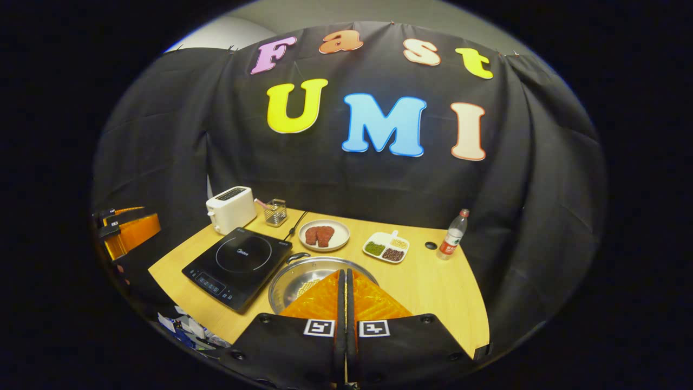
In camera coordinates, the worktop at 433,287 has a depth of 44.1 centimetres.
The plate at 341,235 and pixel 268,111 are 76.6 centimetres apart.
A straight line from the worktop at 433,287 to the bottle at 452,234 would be 21.8 centimetres long.
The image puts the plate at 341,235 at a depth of 70.9 centimetres.
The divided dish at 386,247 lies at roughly 62.9 centimetres from the camera.
